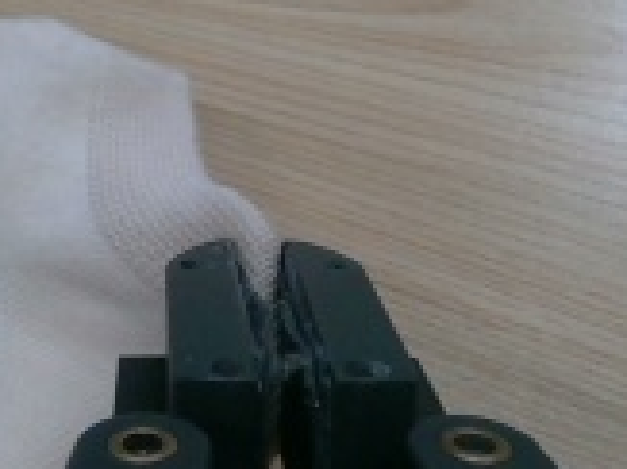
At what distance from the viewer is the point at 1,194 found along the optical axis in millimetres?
109

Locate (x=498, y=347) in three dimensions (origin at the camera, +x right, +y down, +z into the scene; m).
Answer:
(0.028, 0.018, 0.136)

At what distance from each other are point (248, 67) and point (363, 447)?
11.2 centimetres

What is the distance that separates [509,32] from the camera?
180 millimetres

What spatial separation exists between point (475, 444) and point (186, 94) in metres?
0.068

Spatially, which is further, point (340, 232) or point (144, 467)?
point (340, 232)

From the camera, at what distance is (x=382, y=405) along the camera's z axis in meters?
0.076

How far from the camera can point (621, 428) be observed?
0.129 metres

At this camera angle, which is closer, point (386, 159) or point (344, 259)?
point (344, 259)

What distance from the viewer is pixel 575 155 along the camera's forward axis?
161 mm

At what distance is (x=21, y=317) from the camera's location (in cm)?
10.3

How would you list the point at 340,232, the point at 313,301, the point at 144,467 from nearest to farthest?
the point at 144,467 < the point at 313,301 < the point at 340,232

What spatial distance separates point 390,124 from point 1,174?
0.259ft

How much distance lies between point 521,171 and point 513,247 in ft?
0.058

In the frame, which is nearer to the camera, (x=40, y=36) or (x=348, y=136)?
(x=40, y=36)

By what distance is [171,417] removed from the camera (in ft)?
0.246

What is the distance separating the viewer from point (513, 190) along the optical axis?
15.6 centimetres

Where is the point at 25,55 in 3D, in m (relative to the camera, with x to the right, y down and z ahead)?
(-0.043, -0.027, 0.122)

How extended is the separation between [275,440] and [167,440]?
0.017 m

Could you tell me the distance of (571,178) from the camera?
0.517 feet

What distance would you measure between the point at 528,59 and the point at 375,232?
0.054m

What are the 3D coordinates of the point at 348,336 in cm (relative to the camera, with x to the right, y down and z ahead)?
(0.3, 1.0, 8.2)

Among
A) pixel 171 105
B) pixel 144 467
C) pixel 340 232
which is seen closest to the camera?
pixel 144 467
